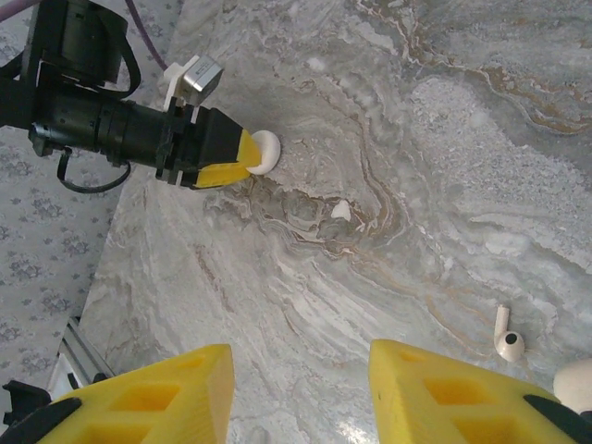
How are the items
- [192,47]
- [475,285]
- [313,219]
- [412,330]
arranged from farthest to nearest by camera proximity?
[192,47] → [313,219] → [412,330] → [475,285]

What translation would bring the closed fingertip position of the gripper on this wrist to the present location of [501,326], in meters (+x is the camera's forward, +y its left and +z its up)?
(0.118, -0.120, -0.026)

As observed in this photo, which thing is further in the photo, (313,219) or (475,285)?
(313,219)

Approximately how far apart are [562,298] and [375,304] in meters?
0.119

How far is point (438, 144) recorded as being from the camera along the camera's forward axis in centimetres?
27.3

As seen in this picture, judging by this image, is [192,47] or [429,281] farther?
[192,47]

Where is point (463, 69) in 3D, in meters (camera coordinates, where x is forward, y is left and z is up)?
(0.274, -0.128, 0.117)

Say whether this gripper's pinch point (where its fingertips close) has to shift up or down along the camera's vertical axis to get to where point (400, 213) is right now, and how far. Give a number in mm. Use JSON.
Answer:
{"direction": "up", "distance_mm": 43}

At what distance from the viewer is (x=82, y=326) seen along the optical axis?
25.72 inches

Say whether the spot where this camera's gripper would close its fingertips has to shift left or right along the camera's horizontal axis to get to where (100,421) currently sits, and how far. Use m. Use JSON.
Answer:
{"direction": "left", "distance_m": 0.033}

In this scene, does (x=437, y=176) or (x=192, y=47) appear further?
(x=192, y=47)

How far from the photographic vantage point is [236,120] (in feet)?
1.551

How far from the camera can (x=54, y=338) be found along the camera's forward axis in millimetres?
690

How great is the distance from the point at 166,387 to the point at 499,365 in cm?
20.9

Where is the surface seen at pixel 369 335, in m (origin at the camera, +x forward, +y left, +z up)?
(0.273, -0.055, -0.085)

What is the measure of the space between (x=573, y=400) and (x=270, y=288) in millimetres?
243

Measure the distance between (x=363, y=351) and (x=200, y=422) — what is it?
0.737ft

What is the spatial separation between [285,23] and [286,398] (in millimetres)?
428

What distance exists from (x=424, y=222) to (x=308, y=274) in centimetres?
11.4

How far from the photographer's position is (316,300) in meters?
0.314

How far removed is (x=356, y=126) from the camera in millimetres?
332

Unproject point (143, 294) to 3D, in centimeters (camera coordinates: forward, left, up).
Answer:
(52.5, 22.4, -10.5)

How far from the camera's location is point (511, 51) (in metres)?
0.253

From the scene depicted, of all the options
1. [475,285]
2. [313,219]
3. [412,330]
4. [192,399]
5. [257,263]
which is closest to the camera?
[192,399]

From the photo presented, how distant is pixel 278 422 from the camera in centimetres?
30.9

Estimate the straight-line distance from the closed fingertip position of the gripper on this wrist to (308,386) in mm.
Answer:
227

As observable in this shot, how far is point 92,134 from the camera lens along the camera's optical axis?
0.318m
